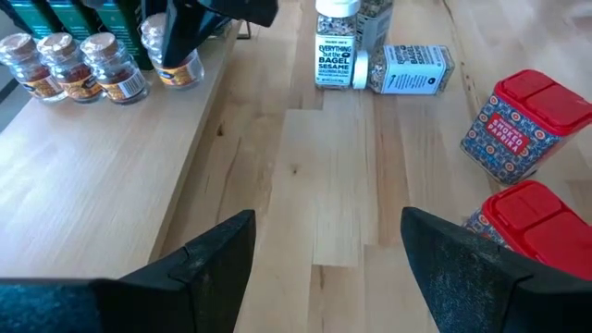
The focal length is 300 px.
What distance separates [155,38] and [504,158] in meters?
0.33

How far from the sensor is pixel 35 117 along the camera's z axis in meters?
0.30

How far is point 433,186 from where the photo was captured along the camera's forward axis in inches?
11.45

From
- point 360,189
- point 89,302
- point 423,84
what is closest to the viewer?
point 89,302

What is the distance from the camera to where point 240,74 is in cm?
39.8

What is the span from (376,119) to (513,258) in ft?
0.95

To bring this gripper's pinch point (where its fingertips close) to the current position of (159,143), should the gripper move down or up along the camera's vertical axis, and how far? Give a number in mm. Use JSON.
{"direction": "up", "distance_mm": 43}

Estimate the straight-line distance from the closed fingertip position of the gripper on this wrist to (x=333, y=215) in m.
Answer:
0.17

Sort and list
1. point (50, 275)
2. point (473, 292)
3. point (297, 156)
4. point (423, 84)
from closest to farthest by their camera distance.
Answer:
point (473, 292)
point (50, 275)
point (297, 156)
point (423, 84)

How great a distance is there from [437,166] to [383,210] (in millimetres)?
80

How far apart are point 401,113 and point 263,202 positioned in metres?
0.19

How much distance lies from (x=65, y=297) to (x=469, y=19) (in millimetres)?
561

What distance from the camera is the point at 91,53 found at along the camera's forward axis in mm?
263

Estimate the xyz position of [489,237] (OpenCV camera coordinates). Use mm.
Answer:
(129, 46, 200)

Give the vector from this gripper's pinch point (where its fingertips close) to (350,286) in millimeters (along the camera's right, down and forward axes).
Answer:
(32, 75, 132)

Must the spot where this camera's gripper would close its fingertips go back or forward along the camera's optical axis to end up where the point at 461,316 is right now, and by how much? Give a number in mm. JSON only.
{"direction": "back", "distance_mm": 37}

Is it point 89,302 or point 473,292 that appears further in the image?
point 473,292

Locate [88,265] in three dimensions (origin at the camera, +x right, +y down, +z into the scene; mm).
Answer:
(-151, 69, 213)

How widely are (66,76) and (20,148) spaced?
0.08 m

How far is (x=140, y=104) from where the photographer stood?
30.5 cm

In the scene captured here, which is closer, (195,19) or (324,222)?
(195,19)

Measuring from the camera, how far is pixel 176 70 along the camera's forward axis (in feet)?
0.91

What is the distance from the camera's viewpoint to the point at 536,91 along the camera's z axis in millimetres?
242

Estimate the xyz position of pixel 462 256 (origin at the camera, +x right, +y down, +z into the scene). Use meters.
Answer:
(0.039, 0.021, 0.072)

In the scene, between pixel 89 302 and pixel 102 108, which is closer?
pixel 89 302

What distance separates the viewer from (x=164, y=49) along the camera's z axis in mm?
243

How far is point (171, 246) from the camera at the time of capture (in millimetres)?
266
